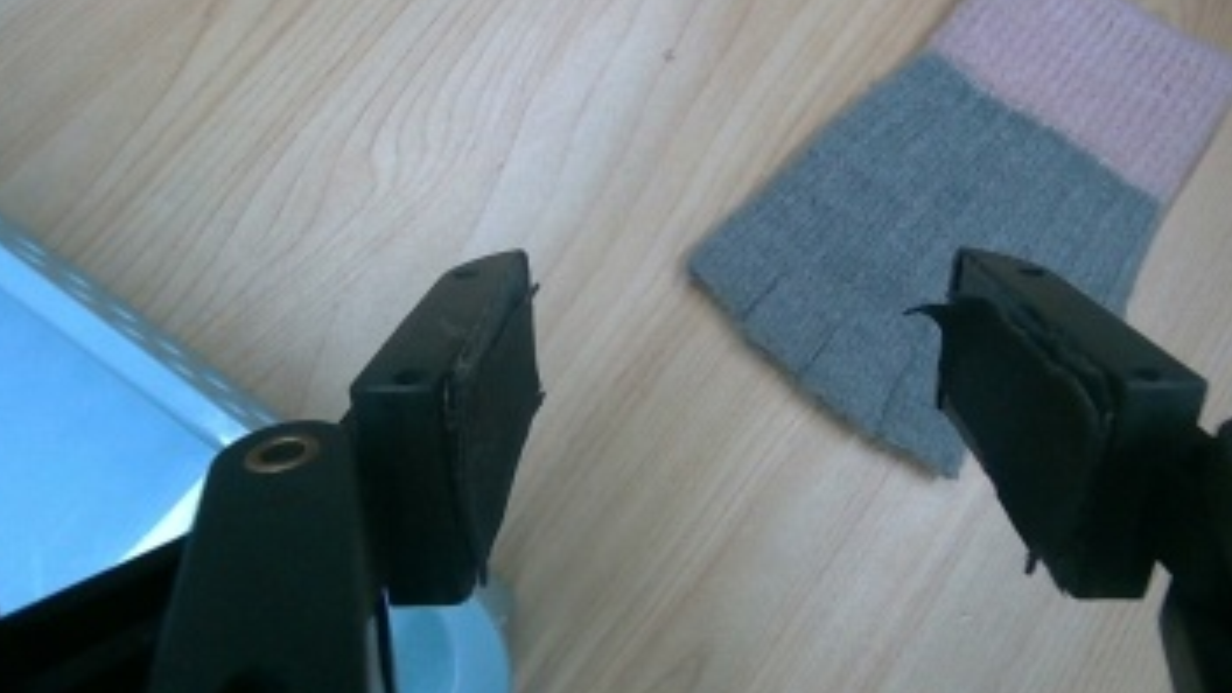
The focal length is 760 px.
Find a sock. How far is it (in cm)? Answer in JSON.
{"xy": [1020, 148], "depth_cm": 21.8}
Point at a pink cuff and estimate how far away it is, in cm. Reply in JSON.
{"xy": [1069, 50], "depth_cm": 22.2}
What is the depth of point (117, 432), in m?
0.197
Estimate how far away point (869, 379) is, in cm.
20.6
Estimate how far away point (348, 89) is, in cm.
22.6
